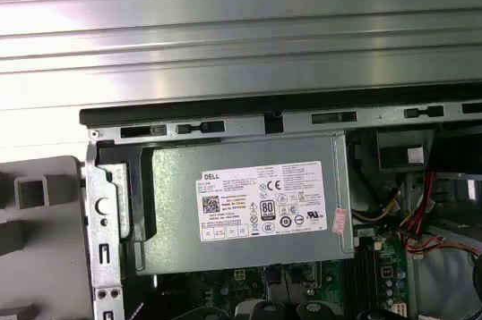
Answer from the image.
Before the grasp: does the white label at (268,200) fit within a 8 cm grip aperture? yes
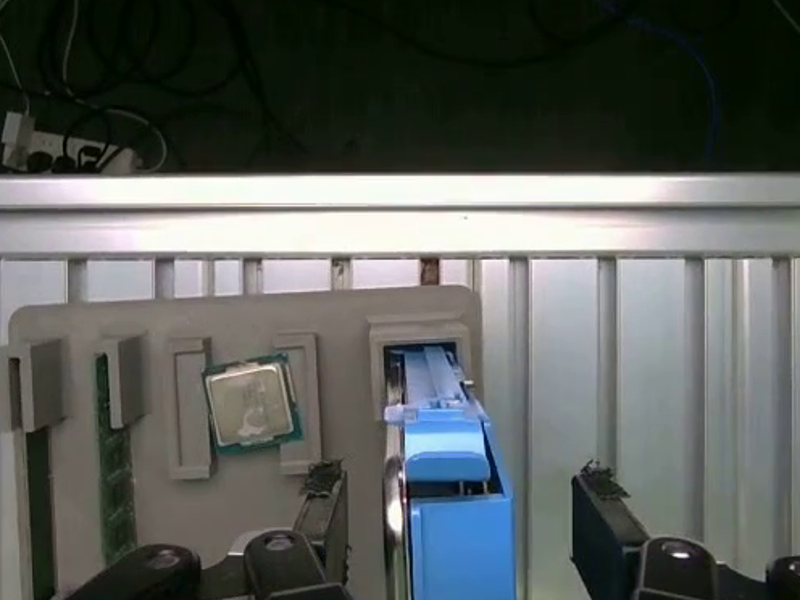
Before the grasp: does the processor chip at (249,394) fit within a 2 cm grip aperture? no
